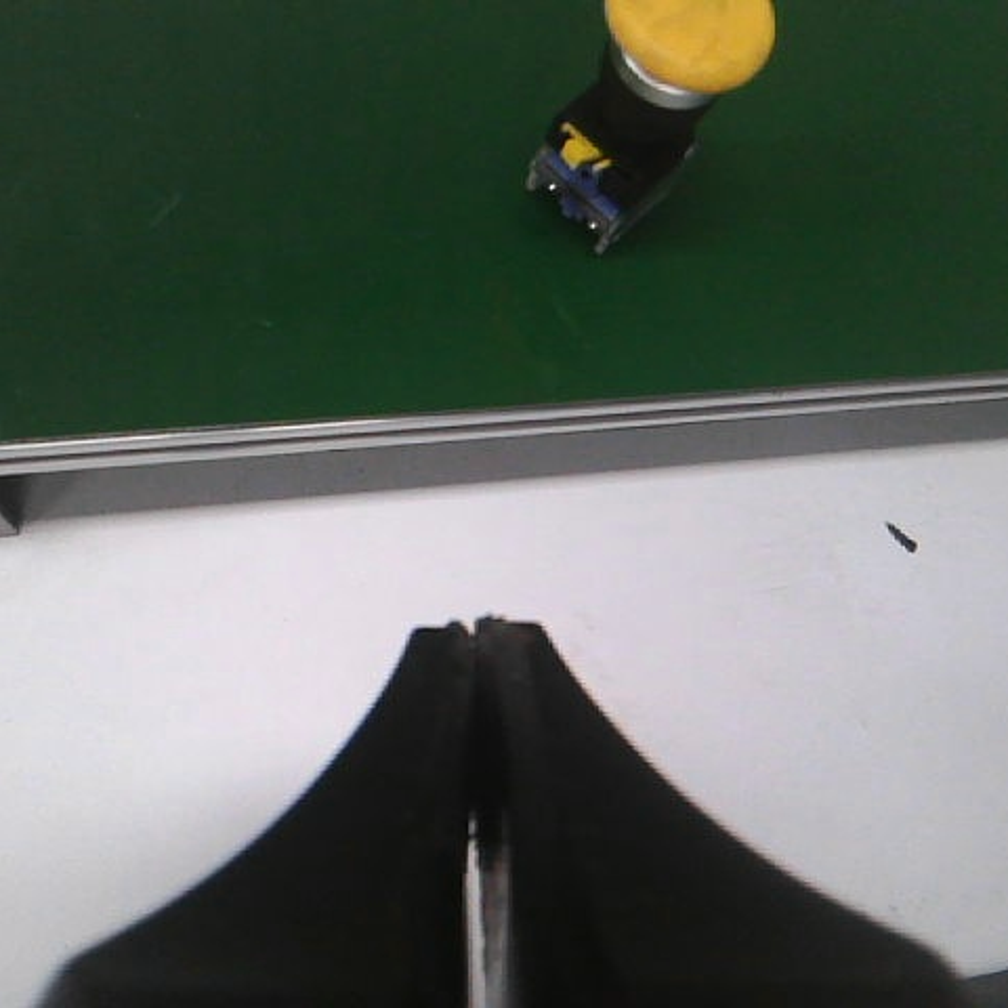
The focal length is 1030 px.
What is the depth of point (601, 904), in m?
0.06
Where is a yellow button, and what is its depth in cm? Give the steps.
Location: (708, 47)
Edge pixels: (622, 47), (771, 47)
Size in pixels = 771 − 622 = 149 px
Physical size ≈ 3.3 cm
Distance from the camera = focal length × physical size / size in pixels = 1030 × 3.3 / 149 = 22.8 cm
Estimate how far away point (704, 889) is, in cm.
6.7
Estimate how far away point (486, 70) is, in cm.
29.7
